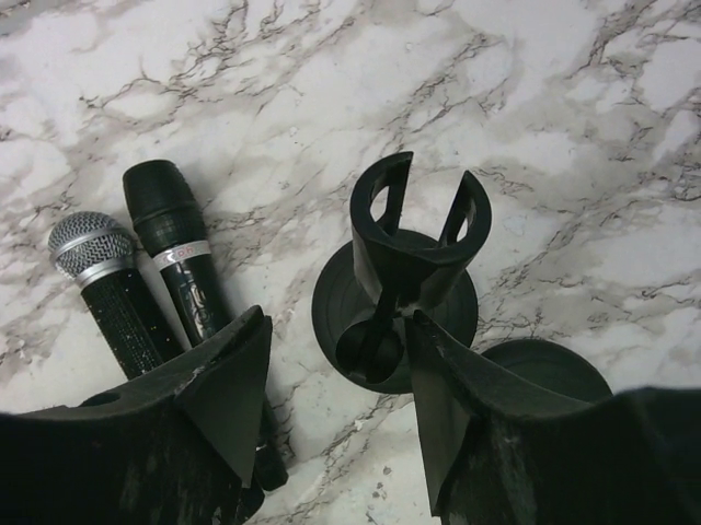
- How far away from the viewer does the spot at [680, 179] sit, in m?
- 0.289 m
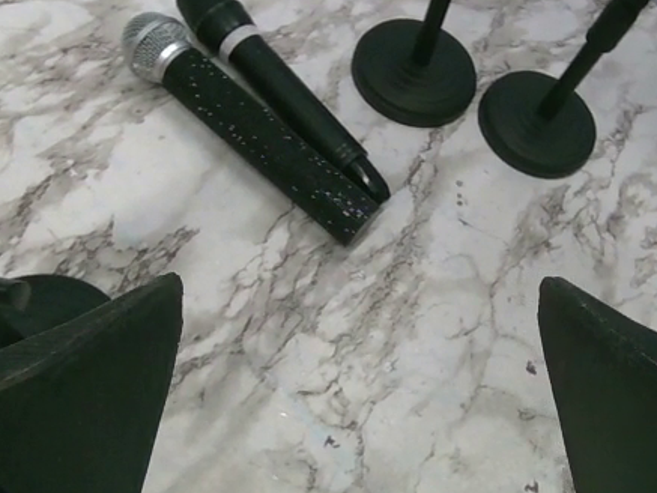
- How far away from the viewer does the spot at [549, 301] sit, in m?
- 0.136 m
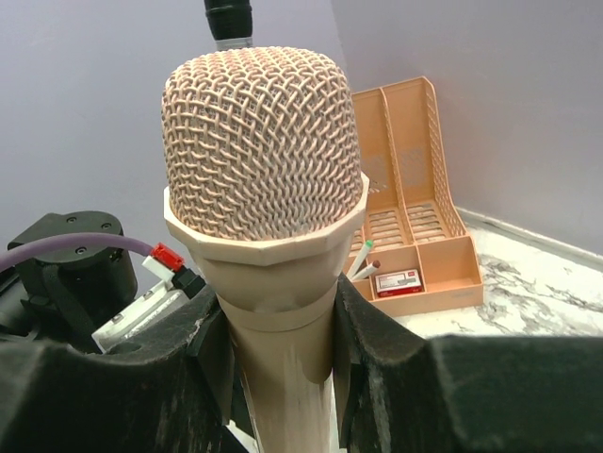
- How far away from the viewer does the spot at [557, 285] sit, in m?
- 0.557 m
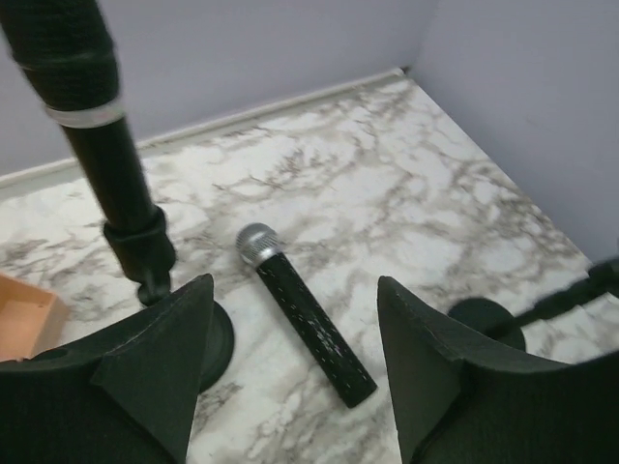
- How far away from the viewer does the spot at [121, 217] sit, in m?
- 0.243 m
